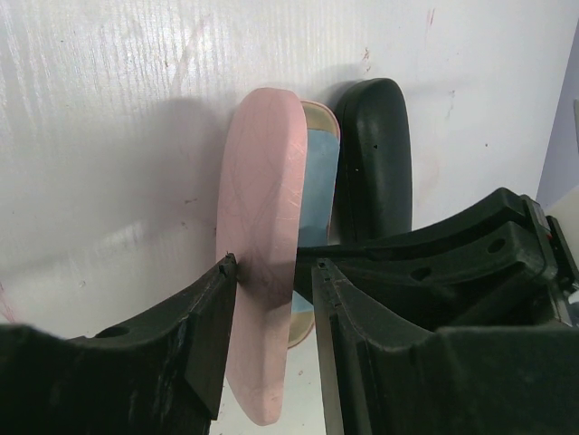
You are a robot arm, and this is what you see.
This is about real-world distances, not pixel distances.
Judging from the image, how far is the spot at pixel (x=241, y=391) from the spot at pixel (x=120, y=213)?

10.3 cm

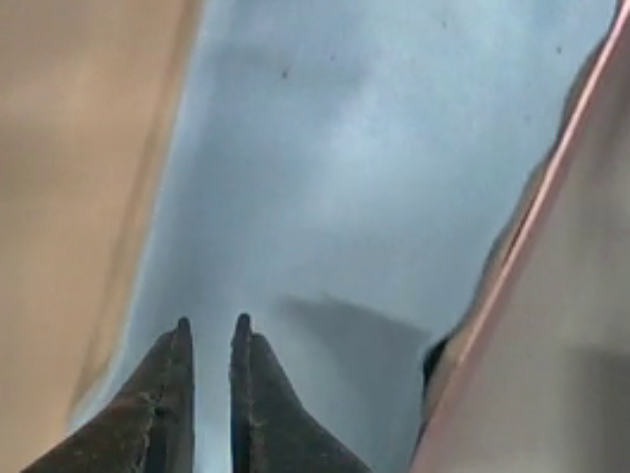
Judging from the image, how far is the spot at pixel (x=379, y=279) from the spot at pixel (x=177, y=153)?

3.9 cm

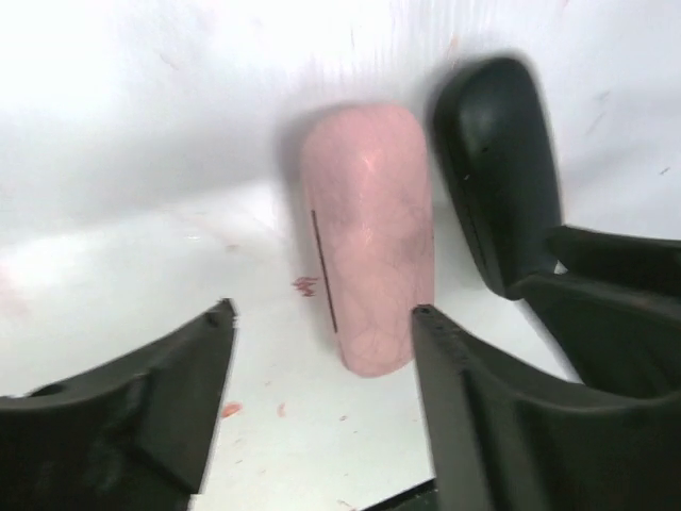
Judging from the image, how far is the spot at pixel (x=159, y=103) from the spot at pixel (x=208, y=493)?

24.7 cm

